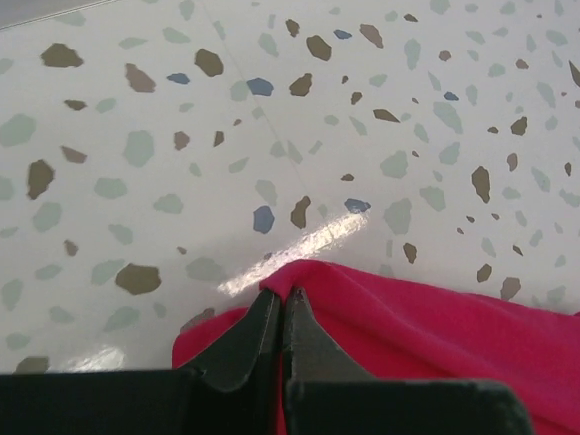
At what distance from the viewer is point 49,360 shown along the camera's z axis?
181 mm

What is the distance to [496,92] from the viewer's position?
0.274 meters

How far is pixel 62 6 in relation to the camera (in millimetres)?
223

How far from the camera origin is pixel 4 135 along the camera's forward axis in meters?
0.201

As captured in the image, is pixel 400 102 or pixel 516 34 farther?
pixel 516 34

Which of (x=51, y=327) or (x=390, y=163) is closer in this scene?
(x=51, y=327)

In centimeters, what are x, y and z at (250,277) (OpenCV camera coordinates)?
(-2.1, 3.2, 20.9)

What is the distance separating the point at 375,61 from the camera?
10.15 inches

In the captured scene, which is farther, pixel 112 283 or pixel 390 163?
pixel 390 163

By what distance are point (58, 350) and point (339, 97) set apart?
0.205 meters

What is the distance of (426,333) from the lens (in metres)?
0.190

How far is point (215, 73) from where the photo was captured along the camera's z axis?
0.232 meters

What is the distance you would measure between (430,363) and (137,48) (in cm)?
23.0

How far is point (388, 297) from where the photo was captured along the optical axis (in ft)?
0.651

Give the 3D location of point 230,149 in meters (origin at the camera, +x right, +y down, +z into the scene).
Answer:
(-0.033, -0.038, 0.223)

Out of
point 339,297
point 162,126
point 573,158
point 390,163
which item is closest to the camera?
point 339,297

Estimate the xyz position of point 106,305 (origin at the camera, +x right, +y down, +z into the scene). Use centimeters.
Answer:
(-8.9, 4.3, 19.2)

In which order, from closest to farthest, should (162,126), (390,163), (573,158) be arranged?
(162,126) < (390,163) < (573,158)

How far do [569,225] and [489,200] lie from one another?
2.59 inches

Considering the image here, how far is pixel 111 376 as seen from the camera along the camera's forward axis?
34 mm

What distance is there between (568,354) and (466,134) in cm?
14.7

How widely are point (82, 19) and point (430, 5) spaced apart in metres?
0.228

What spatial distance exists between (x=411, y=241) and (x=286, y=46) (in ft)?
0.471
